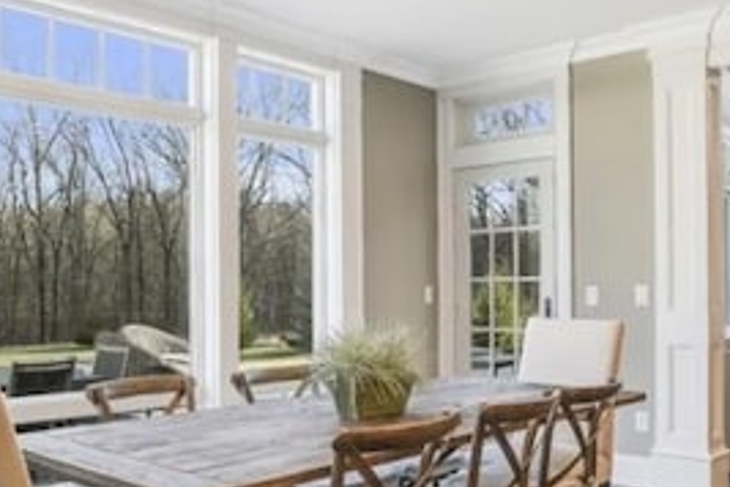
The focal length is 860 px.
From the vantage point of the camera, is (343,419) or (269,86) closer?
(343,419)

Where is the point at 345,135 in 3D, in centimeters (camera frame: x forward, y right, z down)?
(564, -15, -69)

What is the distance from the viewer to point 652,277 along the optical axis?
5.49 meters

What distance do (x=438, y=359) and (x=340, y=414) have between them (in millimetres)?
3471

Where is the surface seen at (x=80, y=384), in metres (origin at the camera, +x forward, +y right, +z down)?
(4.21, -1.46, 0.72)

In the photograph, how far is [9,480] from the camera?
1703 mm

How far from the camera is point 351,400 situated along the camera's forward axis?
9.41ft

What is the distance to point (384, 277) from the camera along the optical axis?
5.89 m

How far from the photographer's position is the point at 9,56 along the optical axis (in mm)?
3918

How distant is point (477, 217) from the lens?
6.42m

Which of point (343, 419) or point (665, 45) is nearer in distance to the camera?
point (343, 419)

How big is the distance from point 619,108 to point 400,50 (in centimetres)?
142

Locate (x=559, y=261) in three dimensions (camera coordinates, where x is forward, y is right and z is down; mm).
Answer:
(5868, 1238, 129)

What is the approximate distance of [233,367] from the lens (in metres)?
4.79

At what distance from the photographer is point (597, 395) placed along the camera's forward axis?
10.0ft

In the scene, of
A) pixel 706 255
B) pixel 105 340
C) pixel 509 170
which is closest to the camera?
pixel 105 340

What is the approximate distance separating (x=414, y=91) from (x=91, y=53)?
8.61 feet

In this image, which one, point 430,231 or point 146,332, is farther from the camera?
point 430,231

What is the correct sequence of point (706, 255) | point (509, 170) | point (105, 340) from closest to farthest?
point (105, 340) < point (706, 255) < point (509, 170)

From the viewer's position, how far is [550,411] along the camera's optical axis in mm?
2794

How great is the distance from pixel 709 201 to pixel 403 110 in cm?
204

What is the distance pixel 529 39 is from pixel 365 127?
1152 mm

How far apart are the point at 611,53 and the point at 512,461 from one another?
358 cm
